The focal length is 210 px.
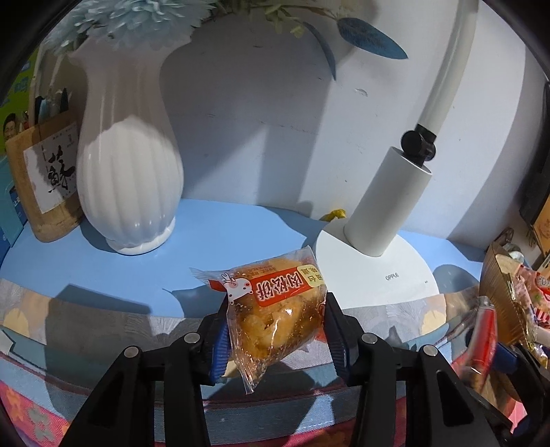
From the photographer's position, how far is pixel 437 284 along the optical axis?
220 millimetres

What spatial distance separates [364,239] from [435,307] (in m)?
0.107

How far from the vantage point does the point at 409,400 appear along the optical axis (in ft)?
0.172

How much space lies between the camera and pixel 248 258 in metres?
0.186

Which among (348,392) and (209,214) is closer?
(348,392)

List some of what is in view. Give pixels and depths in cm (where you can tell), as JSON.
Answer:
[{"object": "white ribbed vase", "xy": [127, 172], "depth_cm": 10.2}, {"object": "patterned cloth", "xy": [86, 320]}, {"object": "table", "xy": [103, 261], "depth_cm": 14.1}, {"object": "pastry packet", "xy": [275, 303], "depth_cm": 9.7}, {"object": "wooden holder", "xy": [45, 179]}, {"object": "white lamp", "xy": [385, 220], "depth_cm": 17.2}]

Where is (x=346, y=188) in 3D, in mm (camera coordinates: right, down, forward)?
(84, -64, 239)

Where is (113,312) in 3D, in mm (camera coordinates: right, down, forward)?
(-118, 51, 114)

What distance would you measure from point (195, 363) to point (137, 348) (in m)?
0.027

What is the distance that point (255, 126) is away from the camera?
0.592 feet

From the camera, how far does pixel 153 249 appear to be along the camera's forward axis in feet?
0.539

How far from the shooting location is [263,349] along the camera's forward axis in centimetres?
8.8

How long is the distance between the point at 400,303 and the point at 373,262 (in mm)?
51

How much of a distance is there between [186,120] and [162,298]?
0.161m

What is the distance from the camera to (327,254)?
0.186m

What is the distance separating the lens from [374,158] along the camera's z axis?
0.691 feet

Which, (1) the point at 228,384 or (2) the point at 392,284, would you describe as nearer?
(1) the point at 228,384

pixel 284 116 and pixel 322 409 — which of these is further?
pixel 284 116
